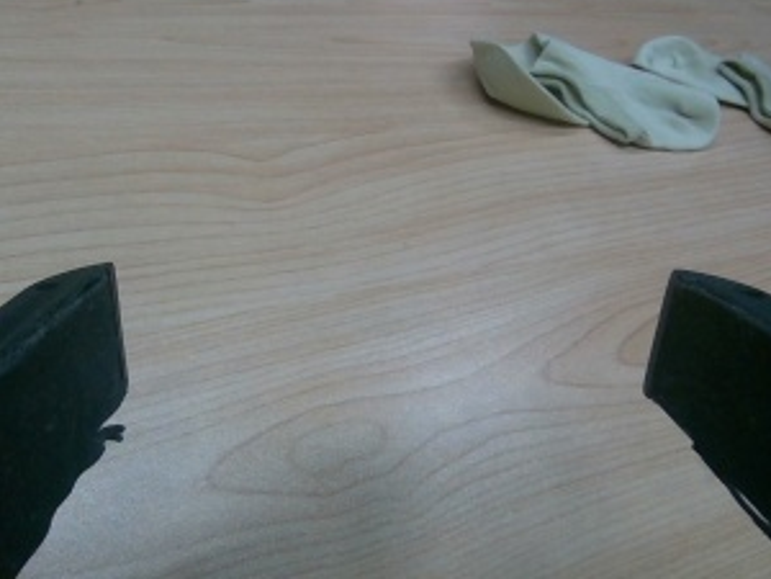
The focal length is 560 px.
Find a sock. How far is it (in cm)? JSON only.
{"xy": [646, 111], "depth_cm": 29.0}
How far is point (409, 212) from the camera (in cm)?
20.9
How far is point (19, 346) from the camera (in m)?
0.064
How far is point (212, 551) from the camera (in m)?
0.116
